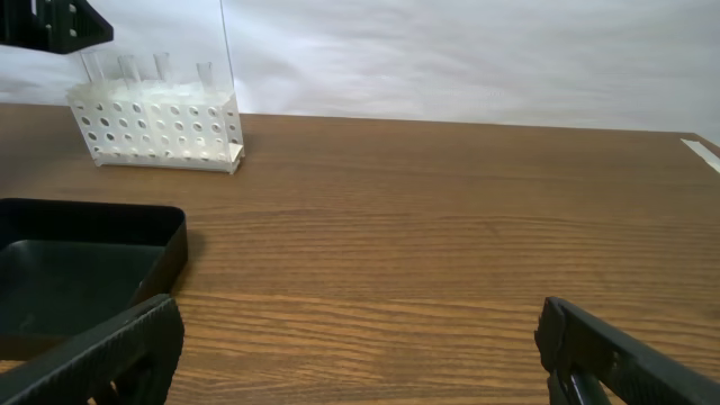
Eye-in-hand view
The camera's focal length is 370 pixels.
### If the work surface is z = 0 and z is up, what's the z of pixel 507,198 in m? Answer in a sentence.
Its height is 0.000m.

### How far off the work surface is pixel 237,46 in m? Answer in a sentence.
It's 0.106m up.

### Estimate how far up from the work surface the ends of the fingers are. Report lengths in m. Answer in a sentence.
I'd estimate 0.158m.

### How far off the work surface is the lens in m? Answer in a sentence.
It's 0.239m up.

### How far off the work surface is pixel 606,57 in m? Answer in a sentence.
Its height is 0.116m.

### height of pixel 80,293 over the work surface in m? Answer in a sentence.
Its height is 0.000m.

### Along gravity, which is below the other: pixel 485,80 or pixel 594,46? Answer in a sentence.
It's pixel 485,80.

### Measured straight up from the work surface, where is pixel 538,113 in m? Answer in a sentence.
Its height is 0.023m.

